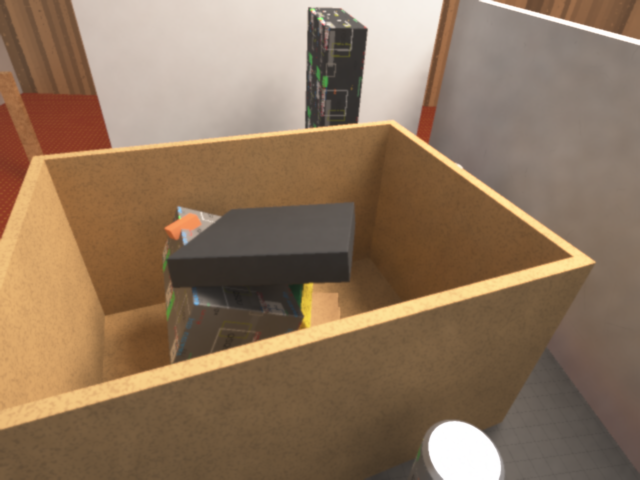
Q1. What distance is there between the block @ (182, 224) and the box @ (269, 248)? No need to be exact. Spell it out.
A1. Fourteen centimetres

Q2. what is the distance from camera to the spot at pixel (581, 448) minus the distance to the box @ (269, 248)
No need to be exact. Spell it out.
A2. Eleven centimetres

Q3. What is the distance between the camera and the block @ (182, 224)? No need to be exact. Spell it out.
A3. Forty centimetres

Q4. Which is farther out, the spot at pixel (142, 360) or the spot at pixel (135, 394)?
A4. The spot at pixel (142, 360)

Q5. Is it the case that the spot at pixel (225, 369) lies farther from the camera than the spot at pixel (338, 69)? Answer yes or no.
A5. No

